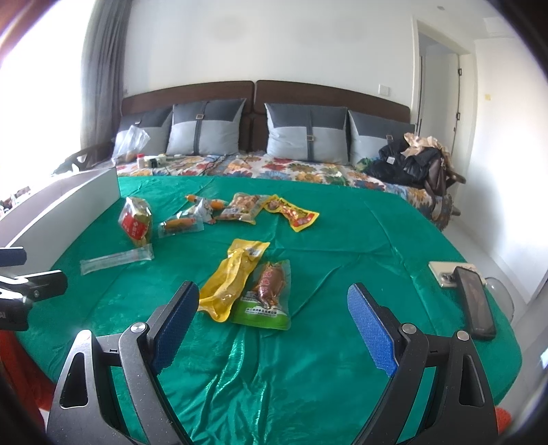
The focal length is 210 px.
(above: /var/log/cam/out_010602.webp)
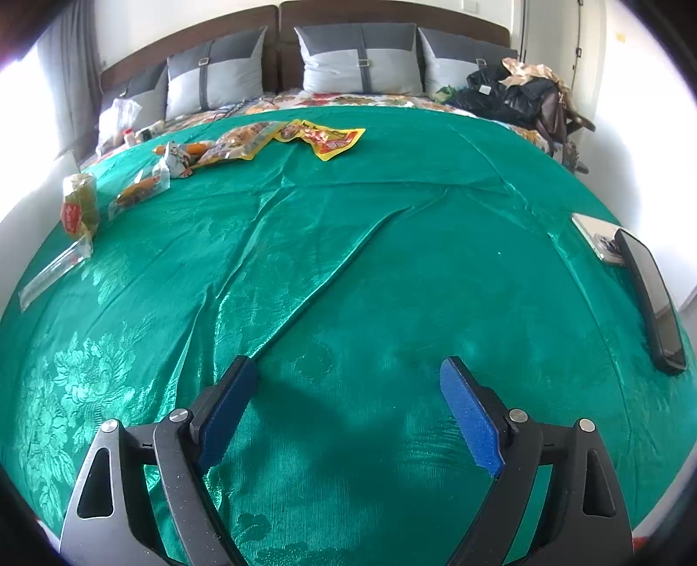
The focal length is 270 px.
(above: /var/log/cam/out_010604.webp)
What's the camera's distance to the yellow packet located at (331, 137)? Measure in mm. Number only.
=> 281
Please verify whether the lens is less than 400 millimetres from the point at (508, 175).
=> yep
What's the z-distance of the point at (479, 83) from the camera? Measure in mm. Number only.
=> 817
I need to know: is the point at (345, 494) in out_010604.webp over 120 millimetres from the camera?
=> nope
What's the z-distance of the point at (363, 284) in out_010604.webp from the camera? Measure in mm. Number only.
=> 148
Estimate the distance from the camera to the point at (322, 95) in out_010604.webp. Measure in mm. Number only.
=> 921
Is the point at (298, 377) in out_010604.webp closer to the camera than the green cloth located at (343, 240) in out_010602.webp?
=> yep
